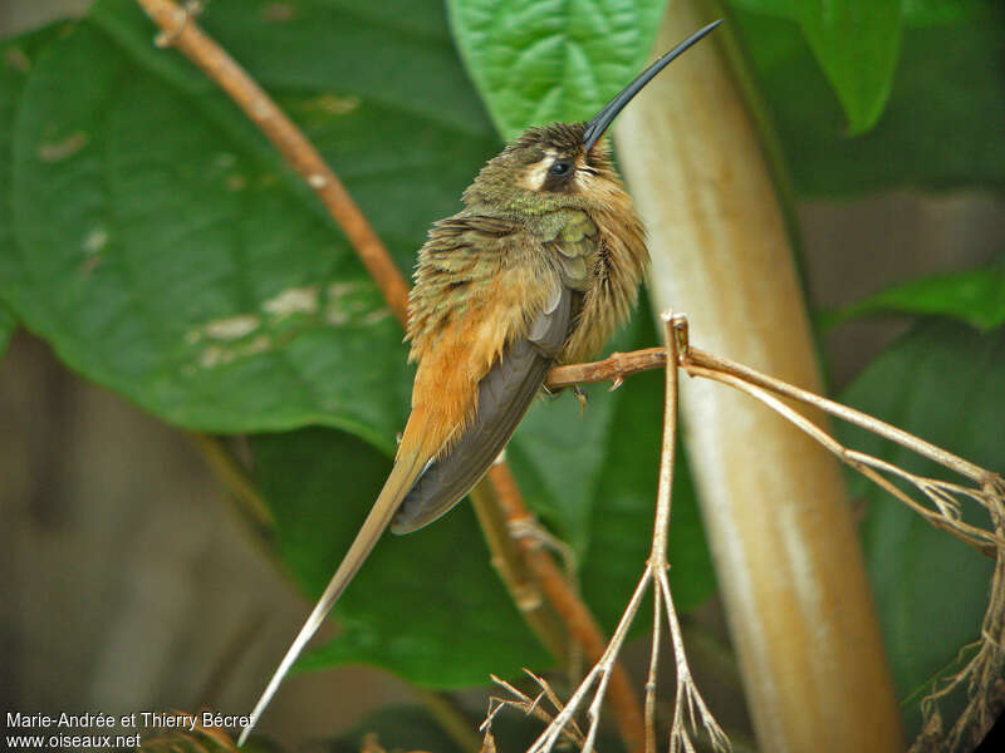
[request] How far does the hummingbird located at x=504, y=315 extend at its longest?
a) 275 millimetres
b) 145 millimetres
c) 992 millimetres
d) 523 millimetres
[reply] b
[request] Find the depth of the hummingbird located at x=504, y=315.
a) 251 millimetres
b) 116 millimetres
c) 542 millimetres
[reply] a
